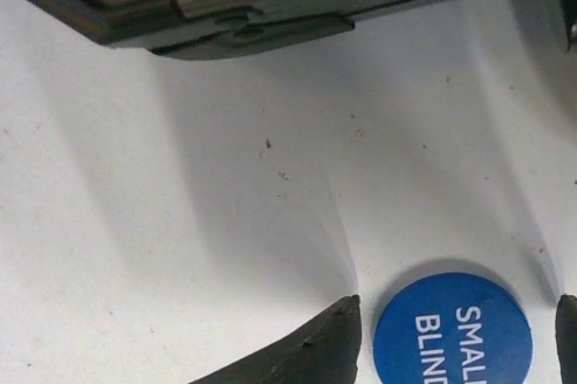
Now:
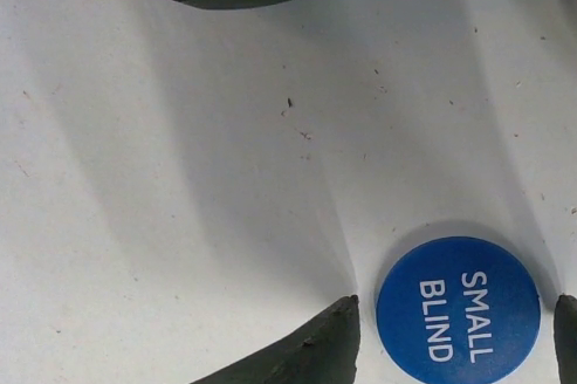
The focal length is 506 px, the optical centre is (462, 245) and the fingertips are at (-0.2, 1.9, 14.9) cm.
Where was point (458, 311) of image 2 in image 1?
[452, 345]
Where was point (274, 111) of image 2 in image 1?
[252, 152]
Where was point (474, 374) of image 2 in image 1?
out of view
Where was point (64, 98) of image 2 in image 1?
[47, 138]
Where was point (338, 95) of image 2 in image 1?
[315, 138]
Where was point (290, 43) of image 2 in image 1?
[269, 89]
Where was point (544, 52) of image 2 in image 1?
[513, 101]
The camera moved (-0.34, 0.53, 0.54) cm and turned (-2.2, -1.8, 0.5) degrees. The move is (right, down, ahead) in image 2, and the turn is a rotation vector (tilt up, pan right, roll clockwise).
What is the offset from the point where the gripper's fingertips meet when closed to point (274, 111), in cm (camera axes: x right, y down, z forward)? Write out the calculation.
Match in image 1: (252, 152)
Lens distortion: small
With the camera's turn undone = (252, 152) rotated by (2.2, 1.8, -0.5) degrees = (268, 135)
Parallax in y = 135 - 111 = 24 px
Pixels from centre = 135 - 245 = -110 px
Depth = (focal length * move down - pixels from centre * move ahead) / parallax = (506 * 0.53 - (-110) * 0.54) / 24 = (268.18 - (-59.4)) / 24 = 327.58 / 24 = 13.6 cm
Right of the camera = (x - centre x) * depth / focal length = (274 - 462) * 13.6 / 506 = -5.1 cm
Down from the camera = (y - centre y) * depth / focal length = (111 - 245) * 13.6 / 506 = -3.6 cm
From the fingertips = (right, down, depth) - fingertips = (-5.1, -3.6, 13.6) - (-0.2, 1.9, 14.9) = (-4.9, -5.5, -1.3) cm
Between the fingers? no
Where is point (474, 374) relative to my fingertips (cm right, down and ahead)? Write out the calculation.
Match in image 1: out of view, so can't triangulate
Estimated depth ≈ 15.4 cm
Right of the camera = (x - centre x) * depth / focal length = (474 - 462) * 15.4 / 506 = 0.4 cm
Down from the camera = (y - centre y) * depth / focal length = (374 - 245) * 15.4 / 506 = 3.9 cm
From the fingertips = (right, down, depth) - fingertips = (0.4, 3.9, 15.4) - (-0.2, 1.9, 14.9) = (0.6, 2.0, 0.5) cm
Between the fingers? maybe
